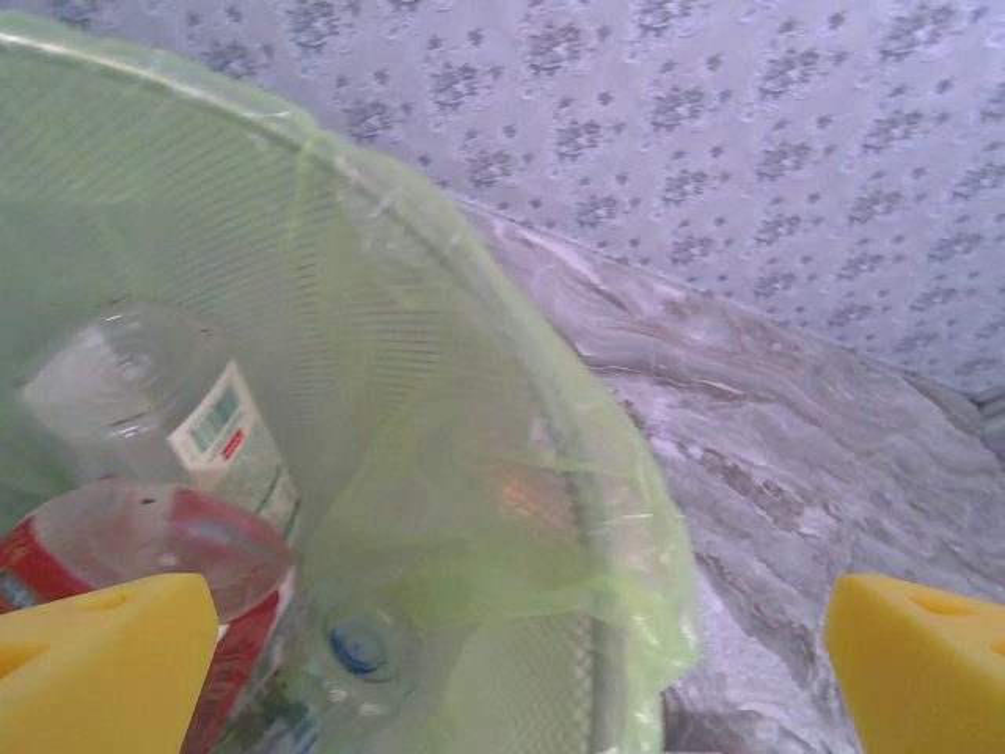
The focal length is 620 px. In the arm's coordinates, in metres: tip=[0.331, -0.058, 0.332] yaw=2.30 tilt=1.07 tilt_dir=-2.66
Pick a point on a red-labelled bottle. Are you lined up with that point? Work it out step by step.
Red-labelled bottle: at (157, 550)
Where the gripper would land, going straight down: (341, 694)
Gap right in the image: about -0.062 m
Gap up in the image: about 0.031 m
Image right, in the arm's axes = (cos(yaw), sin(yaw)) = (cos(2.30), sin(2.30)) = (-0.666, 0.746)
Image up, in the arm's axes = (-sin(yaw), cos(yaw)) = (-0.746, -0.666)
Move = gap right * image right + gap up * image up = -0.062 * (-0.666, 0.746) + 0.031 * (-0.746, -0.666) = (0.018, -0.067) m
Goal = tip + move = (0.331, -0.058) + (0.018, -0.067) = (0.349, -0.125) m
Length of the move = sqrt(0.018^2 + (-0.067)^2) = 0.069 m
Lined up (within 0.02 m)? 0.069 >= 0.02, so no
